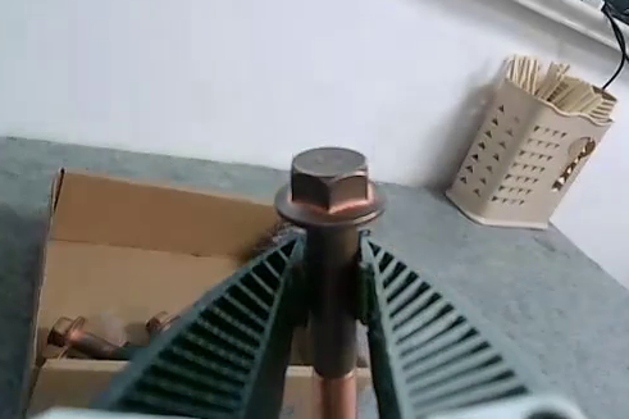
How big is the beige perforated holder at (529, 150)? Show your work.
Physical span ≈ 14.7 cm
Opposite edges: (495, 225), (554, 106)
Apparent span = sqrt((554 - 495)^2 + (225 - 106)^2) = 133 px
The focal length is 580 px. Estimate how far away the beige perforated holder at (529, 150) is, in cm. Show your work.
Depth = focal length * physical span / apparent span = 580 * 14.7 / 133 = 64.1 cm
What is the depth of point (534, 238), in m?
0.677
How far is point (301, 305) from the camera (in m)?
0.117
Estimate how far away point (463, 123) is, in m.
0.644
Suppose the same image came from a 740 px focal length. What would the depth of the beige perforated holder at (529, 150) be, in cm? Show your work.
Depth = focal length * physical span / apparent span = 740 * 14.7 / 133 = 81.8 cm
